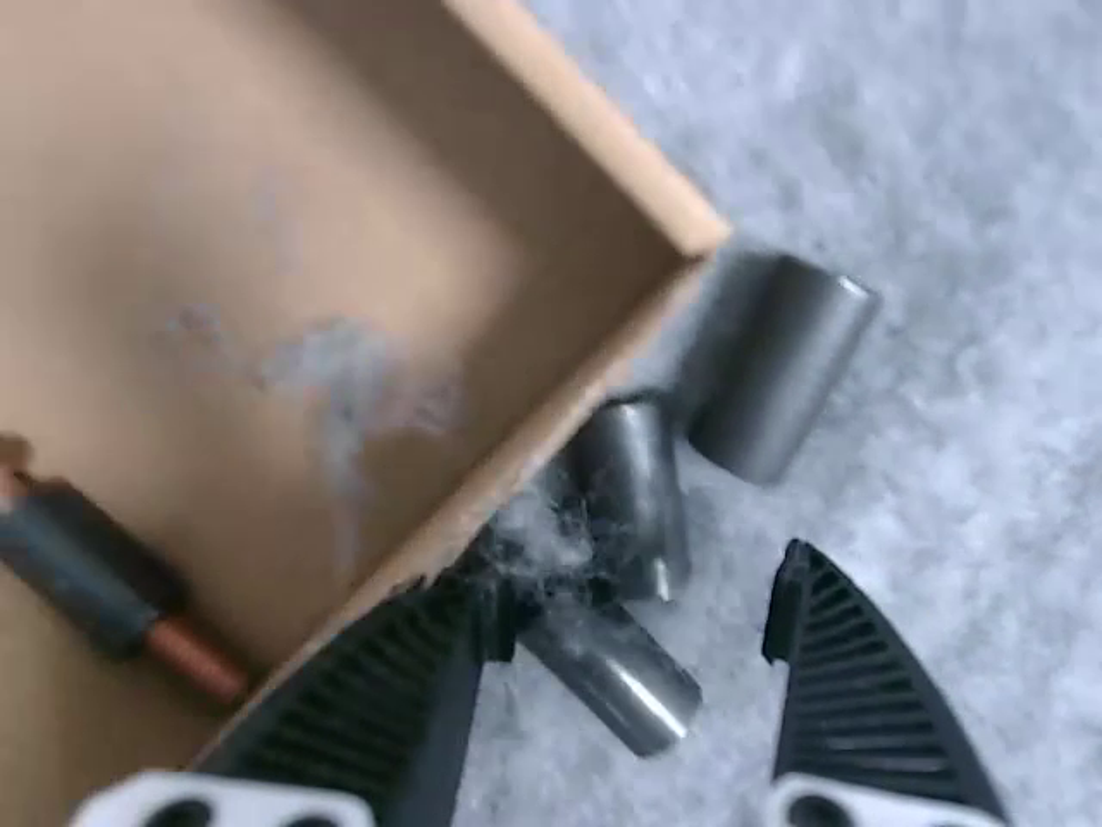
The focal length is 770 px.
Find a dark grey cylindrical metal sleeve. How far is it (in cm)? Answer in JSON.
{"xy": [794, 352], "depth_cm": 11.8}
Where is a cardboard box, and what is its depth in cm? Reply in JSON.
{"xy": [403, 167], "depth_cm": 13.9}
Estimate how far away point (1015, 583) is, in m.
0.13
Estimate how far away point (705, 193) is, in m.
0.13
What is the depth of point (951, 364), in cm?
12.8
